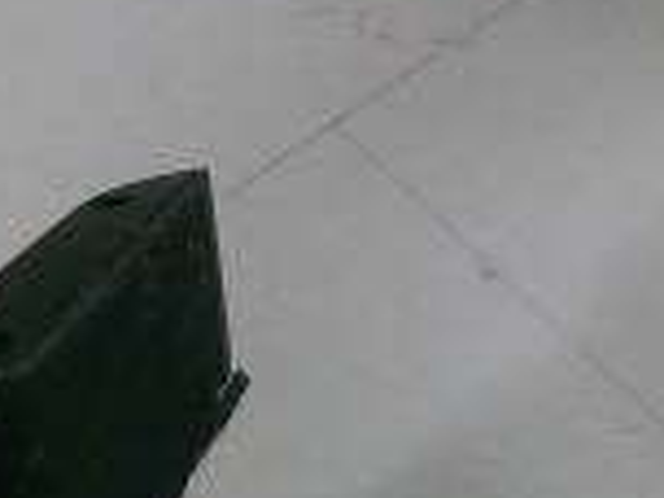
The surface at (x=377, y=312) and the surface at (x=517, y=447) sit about three centimetres from each other.
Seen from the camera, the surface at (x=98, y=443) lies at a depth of eight centimetres.
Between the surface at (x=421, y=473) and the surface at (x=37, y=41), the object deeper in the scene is the surface at (x=37, y=41).
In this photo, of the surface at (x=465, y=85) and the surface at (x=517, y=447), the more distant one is the surface at (x=465, y=85).
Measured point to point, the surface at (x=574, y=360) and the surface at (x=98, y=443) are nine centimetres apart.
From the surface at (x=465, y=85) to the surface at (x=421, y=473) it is eight centimetres.
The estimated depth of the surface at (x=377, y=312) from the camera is sixteen centimetres.
